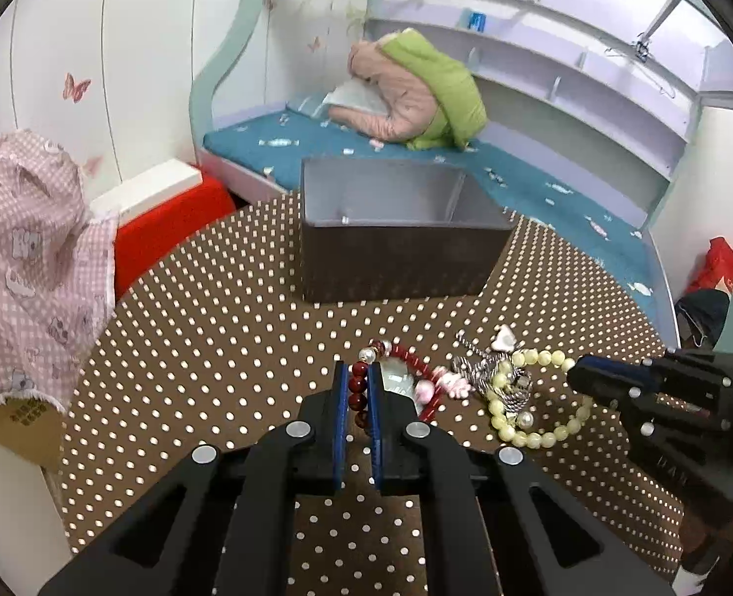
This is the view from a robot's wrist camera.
* **the surface at [450, 445] distance from viewpoint:** 72mm
* **the surface at [289, 167] camera range:** 936mm
* **the surface at [416, 104]/the surface at [300, 126] closer to camera:** the surface at [416, 104]
* **front-most of the surface at [569, 487], the surface at [543, 302]:** the surface at [569, 487]
